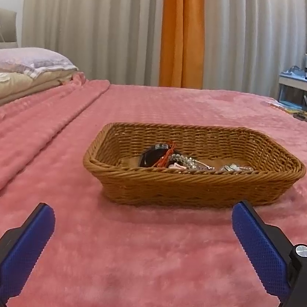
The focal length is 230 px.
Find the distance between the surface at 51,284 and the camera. In this image, the depth of the surface at 51,284 is roughly 15.3 centimeters.
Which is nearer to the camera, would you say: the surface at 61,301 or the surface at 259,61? Between the surface at 61,301 and the surface at 259,61, the one more in the foreground is the surface at 61,301.
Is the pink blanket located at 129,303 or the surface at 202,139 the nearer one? Between the pink blanket located at 129,303 and the surface at 202,139, the lens is nearest to the pink blanket located at 129,303.
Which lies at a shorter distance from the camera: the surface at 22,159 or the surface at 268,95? Between the surface at 268,95 and the surface at 22,159, the nearer to the camera turns out to be the surface at 22,159.
